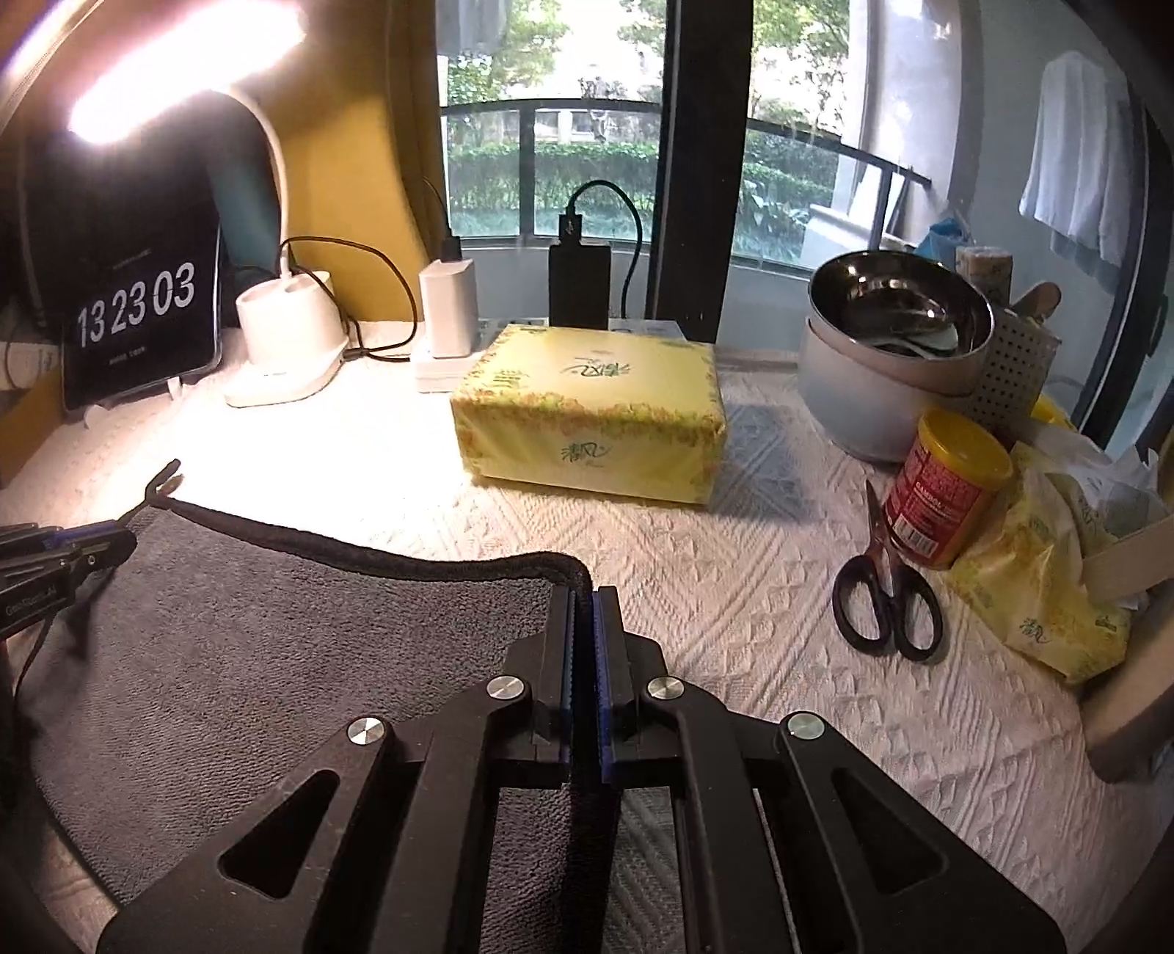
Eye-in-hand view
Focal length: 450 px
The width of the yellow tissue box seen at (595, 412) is one hundred nineteen millimetres.
